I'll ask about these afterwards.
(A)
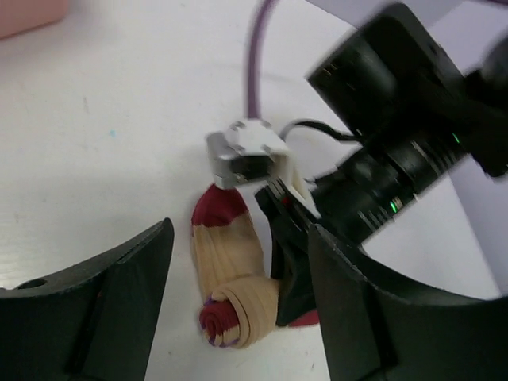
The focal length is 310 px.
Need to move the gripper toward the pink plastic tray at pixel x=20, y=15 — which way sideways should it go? left
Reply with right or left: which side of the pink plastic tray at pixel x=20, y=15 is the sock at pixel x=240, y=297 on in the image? right
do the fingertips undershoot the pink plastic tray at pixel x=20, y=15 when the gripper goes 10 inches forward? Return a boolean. false
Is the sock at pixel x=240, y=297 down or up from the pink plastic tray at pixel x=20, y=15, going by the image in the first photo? down
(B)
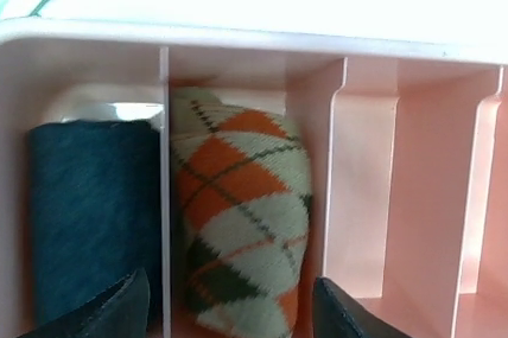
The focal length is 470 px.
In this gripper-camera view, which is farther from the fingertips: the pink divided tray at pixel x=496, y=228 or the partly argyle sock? the pink divided tray
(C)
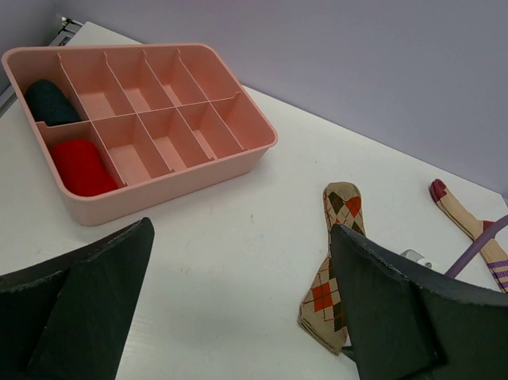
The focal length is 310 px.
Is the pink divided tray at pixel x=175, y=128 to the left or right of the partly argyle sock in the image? left
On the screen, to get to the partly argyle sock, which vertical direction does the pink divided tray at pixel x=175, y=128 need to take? down
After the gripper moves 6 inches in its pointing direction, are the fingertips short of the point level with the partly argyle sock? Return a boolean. false
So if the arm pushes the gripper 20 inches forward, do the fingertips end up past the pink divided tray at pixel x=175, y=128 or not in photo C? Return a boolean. true
